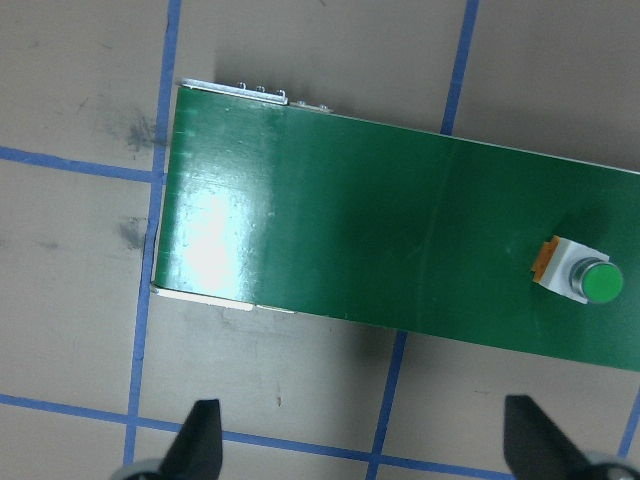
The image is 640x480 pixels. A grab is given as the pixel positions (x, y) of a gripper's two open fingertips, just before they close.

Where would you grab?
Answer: [[542, 319], [601, 217]]

